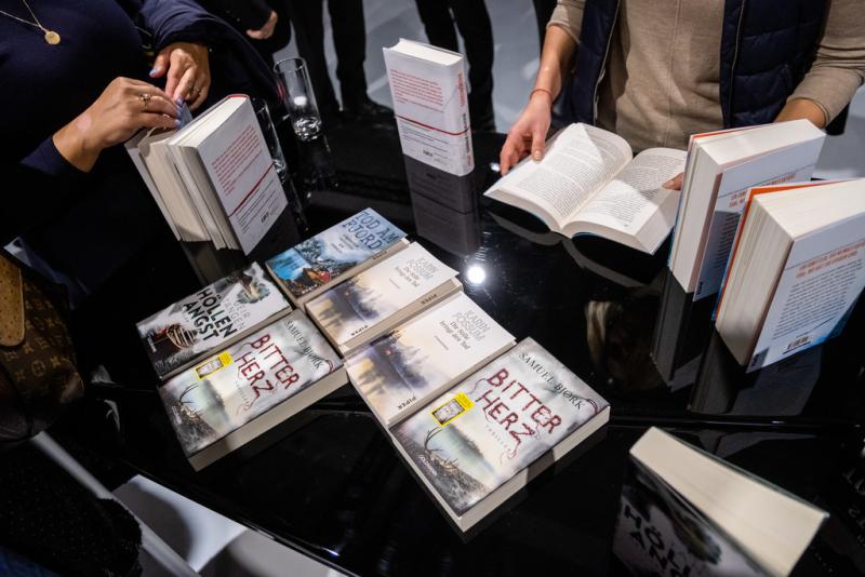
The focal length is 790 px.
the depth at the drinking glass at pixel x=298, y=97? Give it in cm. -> It's about 123.1 cm away.
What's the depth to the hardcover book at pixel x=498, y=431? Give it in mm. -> 755 mm.
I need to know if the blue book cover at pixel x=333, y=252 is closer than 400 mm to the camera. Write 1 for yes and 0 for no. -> 0
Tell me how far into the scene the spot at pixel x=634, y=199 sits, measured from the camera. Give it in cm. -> 96.4 cm from the camera.
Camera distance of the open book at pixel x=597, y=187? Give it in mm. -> About 1009 mm.
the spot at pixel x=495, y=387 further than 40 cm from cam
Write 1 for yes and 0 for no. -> 1
